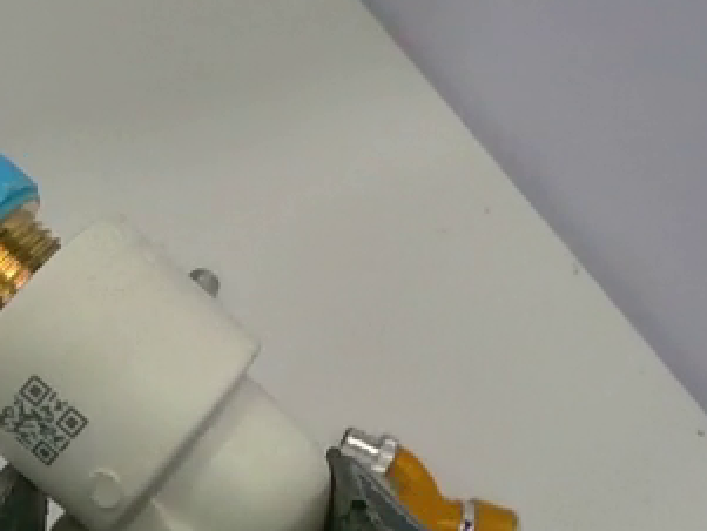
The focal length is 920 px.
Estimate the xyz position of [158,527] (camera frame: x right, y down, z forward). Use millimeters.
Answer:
(-26, 35, 119)

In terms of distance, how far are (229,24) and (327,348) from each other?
0.285 metres

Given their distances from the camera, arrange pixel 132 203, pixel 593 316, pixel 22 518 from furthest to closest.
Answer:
1. pixel 593 316
2. pixel 132 203
3. pixel 22 518

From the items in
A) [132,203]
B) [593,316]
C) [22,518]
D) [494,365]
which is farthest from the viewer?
[593,316]

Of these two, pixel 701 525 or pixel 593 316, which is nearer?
pixel 701 525

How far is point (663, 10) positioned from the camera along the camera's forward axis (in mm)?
663

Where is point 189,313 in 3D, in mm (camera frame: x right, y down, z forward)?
(-23, 7, 125)

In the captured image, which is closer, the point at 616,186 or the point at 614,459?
the point at 614,459

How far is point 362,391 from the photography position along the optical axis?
56.0cm

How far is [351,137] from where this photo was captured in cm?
69.9

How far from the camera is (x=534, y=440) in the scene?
606mm

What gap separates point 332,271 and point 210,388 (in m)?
0.489

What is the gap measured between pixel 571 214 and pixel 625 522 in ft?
0.812

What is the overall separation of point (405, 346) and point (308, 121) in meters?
0.191

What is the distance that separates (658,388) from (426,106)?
0.914 feet

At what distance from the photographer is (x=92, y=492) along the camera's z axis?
116 mm

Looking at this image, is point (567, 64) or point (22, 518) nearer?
point (22, 518)

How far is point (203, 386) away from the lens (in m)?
0.120

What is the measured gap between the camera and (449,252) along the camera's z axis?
0.676 meters

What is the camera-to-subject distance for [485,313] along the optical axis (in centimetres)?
65.4

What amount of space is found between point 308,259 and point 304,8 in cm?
26.3

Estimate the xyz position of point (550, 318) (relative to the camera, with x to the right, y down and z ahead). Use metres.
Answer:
(0.139, 0.039, 0.685)

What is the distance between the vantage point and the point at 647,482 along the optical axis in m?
0.632
